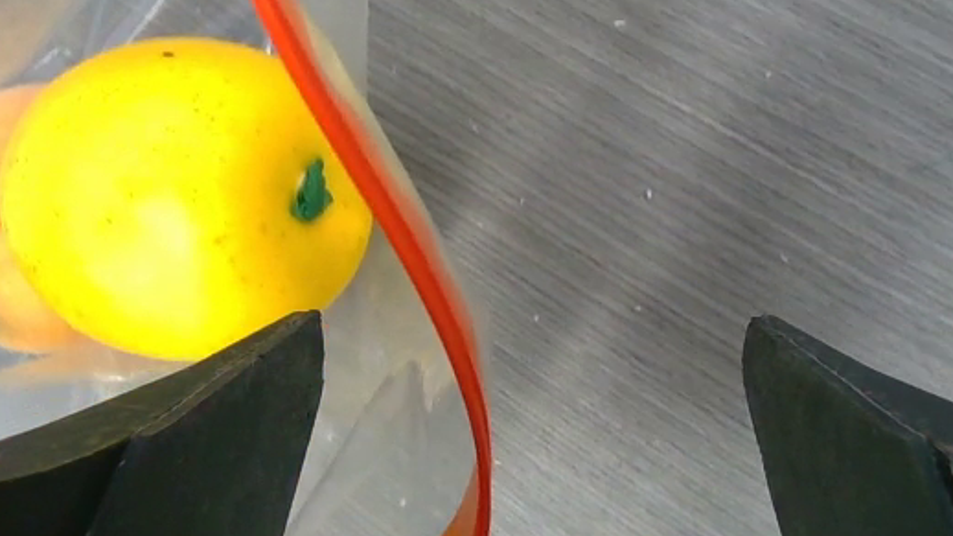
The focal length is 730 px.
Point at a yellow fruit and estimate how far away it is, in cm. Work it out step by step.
Position in the image: (179, 203)
Edge pixels: (26, 274), (319, 127)
Size in pixels = √((319 - 26)² + (274 - 127)²) = 328 px
Physical size ≈ 7.4 cm
Depth = focal length · physical size / size in pixels = 730 · 7.4 / 328 = 16.5 cm
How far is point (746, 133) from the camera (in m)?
0.22
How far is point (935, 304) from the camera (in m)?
0.20
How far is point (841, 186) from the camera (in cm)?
20.9
